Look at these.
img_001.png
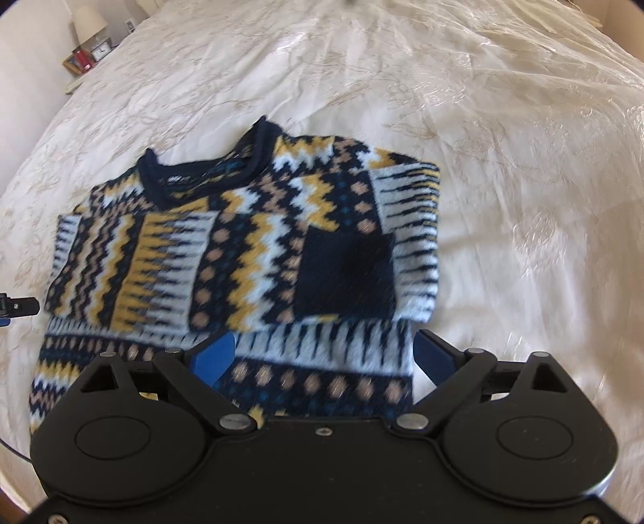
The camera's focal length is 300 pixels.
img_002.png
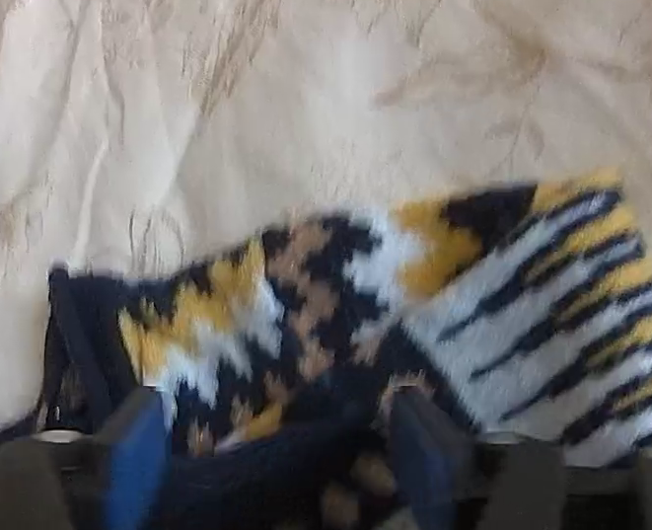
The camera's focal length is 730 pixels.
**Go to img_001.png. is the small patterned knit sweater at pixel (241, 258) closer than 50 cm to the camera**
yes

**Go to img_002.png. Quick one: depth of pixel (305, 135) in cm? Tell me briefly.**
Around 21 cm.

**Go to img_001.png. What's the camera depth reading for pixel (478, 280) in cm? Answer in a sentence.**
It's roughly 19 cm from the lens.

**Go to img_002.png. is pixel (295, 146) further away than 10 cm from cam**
yes

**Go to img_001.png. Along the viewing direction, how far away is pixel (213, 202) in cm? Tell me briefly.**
Approximately 25 cm.

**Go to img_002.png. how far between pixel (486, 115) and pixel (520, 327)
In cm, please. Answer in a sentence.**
My estimate is 6 cm.

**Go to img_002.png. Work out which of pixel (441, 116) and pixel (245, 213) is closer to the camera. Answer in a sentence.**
I'd say pixel (441, 116).

